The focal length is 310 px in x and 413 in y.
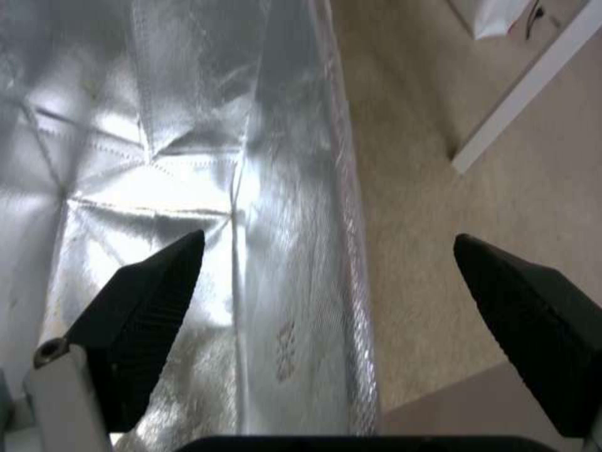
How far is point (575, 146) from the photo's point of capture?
31.98 inches

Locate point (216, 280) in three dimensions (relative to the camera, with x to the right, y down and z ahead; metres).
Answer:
(-0.100, 0.045, 0.353)

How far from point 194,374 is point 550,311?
11.98 inches

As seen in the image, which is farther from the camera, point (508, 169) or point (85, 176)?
point (508, 169)

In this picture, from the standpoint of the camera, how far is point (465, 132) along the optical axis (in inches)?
26.16

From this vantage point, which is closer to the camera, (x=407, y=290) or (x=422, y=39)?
(x=407, y=290)

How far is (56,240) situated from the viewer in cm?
32.1

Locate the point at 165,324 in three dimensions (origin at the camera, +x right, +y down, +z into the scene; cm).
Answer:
(-3.9, 2.1, 8.7)

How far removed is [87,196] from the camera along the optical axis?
0.344 meters

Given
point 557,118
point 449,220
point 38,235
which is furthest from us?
point 557,118

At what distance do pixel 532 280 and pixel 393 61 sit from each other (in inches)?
26.82

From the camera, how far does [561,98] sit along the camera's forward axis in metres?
0.895

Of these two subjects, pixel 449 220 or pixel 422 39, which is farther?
pixel 422 39

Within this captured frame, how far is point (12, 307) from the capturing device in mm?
281

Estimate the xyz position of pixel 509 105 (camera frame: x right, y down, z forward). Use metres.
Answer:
(0.346, -0.155, 0.504)

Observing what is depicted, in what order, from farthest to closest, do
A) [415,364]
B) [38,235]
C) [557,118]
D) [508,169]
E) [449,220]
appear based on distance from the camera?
[557,118], [508,169], [449,220], [415,364], [38,235]

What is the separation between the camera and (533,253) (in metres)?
0.558

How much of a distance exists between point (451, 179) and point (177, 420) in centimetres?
52.7

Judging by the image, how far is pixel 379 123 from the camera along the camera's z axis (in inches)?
22.56

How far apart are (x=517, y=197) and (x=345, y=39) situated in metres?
0.431

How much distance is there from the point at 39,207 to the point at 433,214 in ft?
1.750

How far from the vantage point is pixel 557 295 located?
0.080m

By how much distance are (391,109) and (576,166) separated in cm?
54.3
